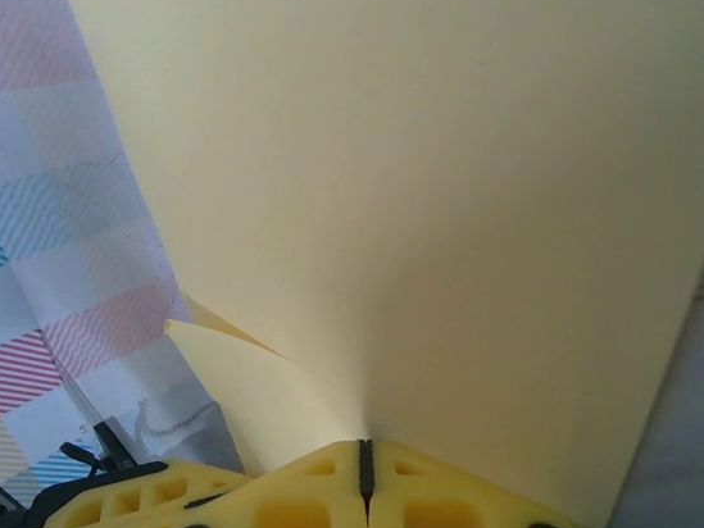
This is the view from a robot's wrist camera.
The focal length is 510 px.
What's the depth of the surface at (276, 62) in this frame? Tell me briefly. 6.8 centimetres.
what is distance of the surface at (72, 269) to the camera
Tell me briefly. Approximately 25.8 centimetres.
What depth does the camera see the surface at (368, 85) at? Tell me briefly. The depth is 5.8 centimetres.
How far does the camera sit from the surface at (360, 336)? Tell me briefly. About 8.0 centimetres from the camera.
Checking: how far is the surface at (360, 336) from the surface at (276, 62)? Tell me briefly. Close to 4.2 centimetres.
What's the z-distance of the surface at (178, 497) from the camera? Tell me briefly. The surface at (178, 497) sits about 15.7 centimetres away.
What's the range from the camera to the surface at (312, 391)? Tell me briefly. Roughly 10.2 centimetres.
